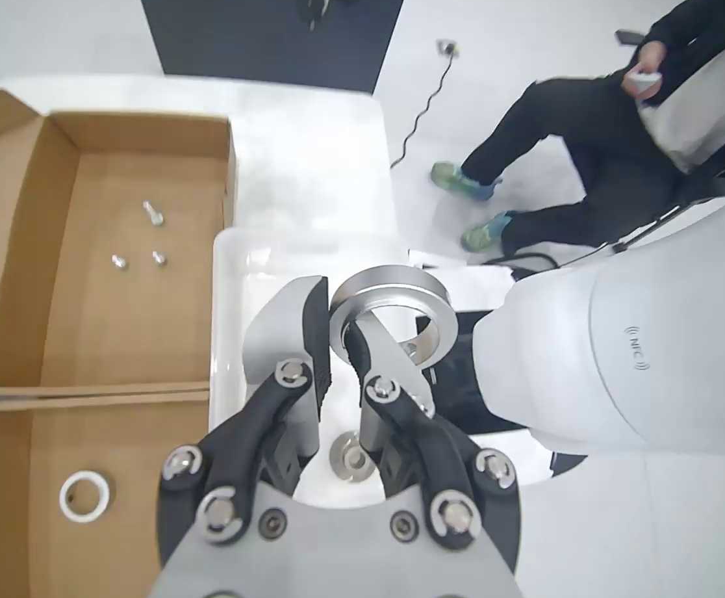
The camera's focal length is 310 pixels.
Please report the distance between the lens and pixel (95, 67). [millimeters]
Approximately 1165mm.
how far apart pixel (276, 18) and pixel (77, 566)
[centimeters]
About 125cm, straight-line.
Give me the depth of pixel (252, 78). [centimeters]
105cm or so.
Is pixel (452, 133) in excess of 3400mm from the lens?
no
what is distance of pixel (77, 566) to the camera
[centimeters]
The camera is 26cm from pixel (77, 566).
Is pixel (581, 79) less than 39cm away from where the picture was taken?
no
